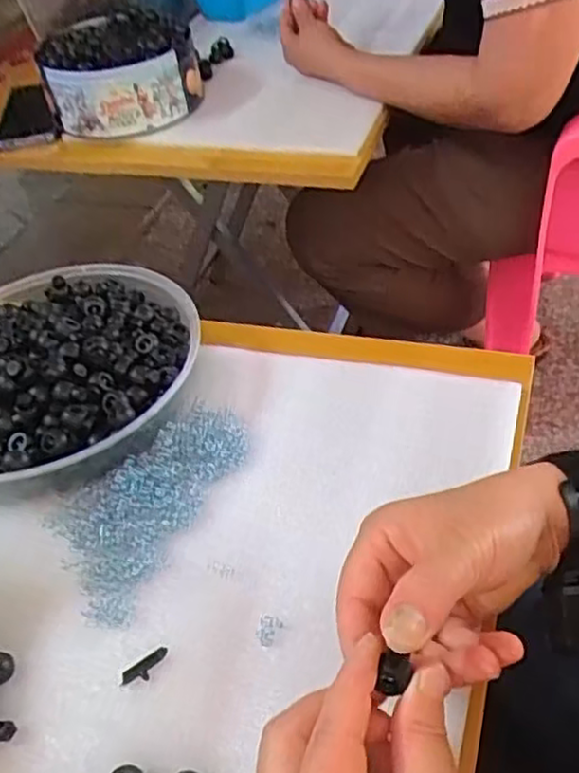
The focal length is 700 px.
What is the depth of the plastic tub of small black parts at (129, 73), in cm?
85.5
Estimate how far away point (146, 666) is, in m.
0.377
